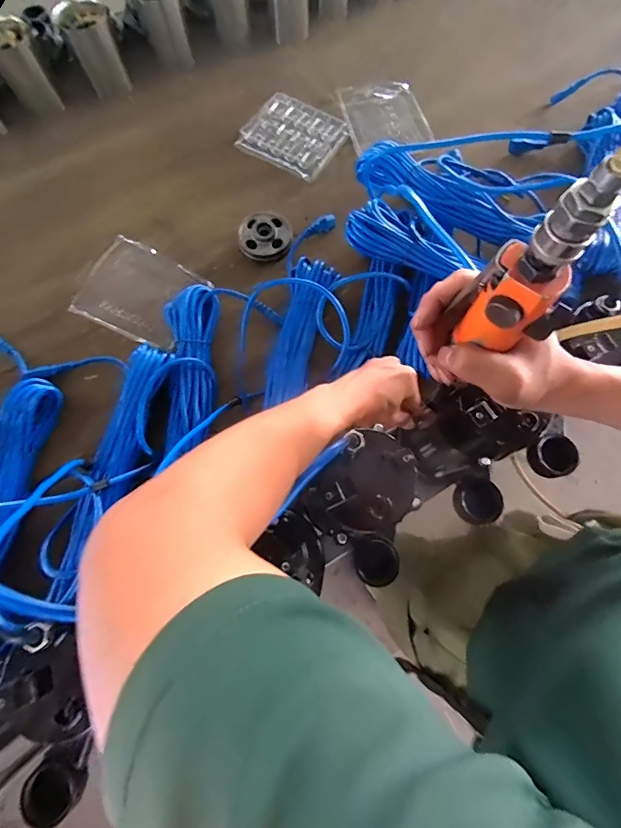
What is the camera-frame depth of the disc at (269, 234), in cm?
70.1
